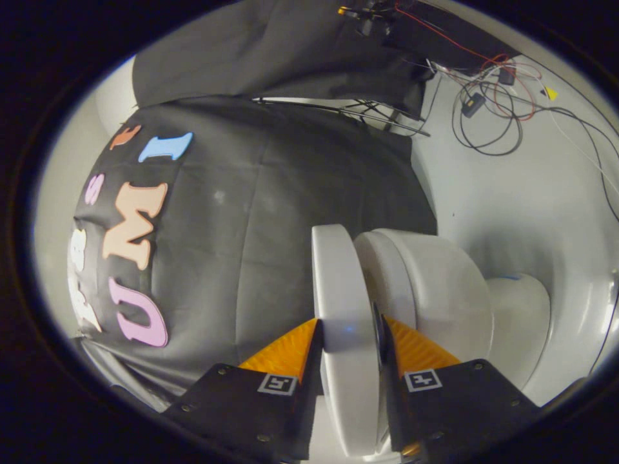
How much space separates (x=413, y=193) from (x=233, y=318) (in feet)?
2.773

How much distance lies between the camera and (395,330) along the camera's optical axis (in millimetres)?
102

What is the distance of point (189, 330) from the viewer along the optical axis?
0.592 meters

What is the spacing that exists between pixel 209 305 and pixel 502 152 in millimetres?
1054

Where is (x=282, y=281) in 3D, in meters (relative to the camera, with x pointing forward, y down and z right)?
(0.635, 0.175, -0.087)

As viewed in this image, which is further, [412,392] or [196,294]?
[196,294]

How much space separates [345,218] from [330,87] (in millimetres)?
755

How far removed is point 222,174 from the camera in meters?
0.687

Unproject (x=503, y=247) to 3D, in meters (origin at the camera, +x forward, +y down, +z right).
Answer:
(0.377, 0.040, 0.497)

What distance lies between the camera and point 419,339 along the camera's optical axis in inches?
3.38

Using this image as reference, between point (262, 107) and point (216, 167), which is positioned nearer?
point (216, 167)

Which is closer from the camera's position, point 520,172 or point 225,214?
point 520,172

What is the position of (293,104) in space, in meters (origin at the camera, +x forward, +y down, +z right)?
(0.852, -0.705, -0.116)

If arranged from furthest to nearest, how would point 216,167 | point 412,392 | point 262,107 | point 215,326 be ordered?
1. point 262,107
2. point 216,167
3. point 215,326
4. point 412,392

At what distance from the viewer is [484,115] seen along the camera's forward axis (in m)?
0.396

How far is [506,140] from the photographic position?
1.090 feet

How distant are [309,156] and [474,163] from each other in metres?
0.580

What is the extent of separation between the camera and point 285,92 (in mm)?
795

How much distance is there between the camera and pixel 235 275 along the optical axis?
2.078ft

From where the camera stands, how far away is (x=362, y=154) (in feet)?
2.541

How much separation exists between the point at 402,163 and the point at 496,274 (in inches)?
26.66

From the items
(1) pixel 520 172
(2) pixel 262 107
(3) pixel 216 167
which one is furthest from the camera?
(2) pixel 262 107

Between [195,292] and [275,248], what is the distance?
337 millimetres
